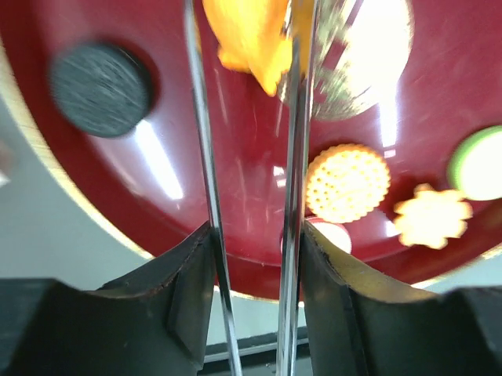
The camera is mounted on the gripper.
the orange flower cookie located at [431, 218] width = 0.041m
depth to the round orange cookie located at [347, 176] = 0.170m
